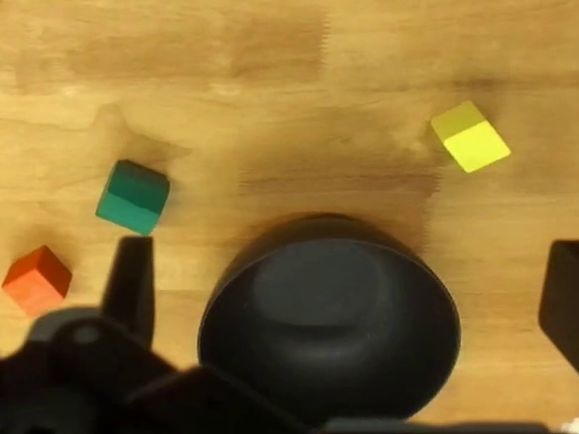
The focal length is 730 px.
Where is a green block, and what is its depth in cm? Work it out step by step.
Location: (134, 198)
Edge pixels: (122, 227), (146, 167)
Size in pixels = sqrt((146 - 122)^2 + (227 - 167)^2) = 65 px
Real size ≈ 4.2 cm
Depth = focal length * real size / size in pixels = 730 * 4.2 / 65 = 47.2 cm
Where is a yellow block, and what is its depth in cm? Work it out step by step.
Location: (471, 136)
Edge pixels: (448, 110), (489, 165)
Size in pixels = sqrt((489 - 448)^2 + (165 - 110)^2) = 69 px
Real size ≈ 4.3 cm
Depth = focal length * real size / size in pixels = 730 * 4.3 / 69 = 45.5 cm
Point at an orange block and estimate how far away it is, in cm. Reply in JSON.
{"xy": [38, 281], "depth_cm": 50.3}
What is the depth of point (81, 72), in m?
0.462
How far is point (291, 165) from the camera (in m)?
0.489
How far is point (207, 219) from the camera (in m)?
0.511
